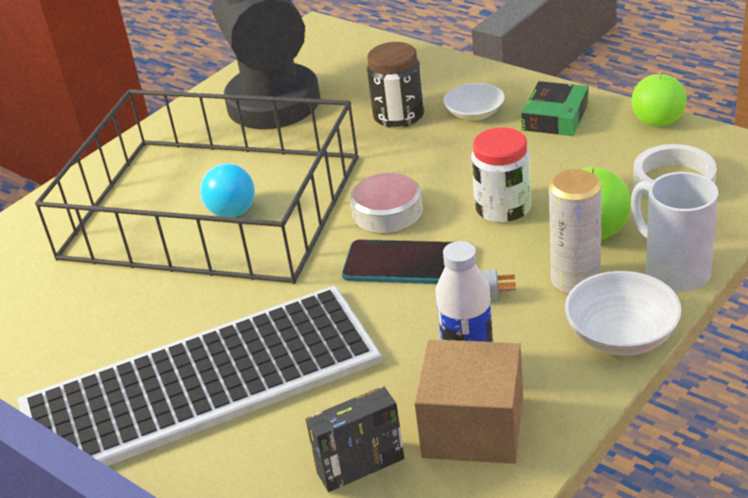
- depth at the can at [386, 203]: 1.37 m
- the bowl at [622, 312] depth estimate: 1.22 m
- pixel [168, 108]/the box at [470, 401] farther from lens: pixel [168, 108]
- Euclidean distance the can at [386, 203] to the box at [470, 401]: 0.38 m
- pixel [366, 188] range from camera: 1.40 m
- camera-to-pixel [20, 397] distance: 1.21 m
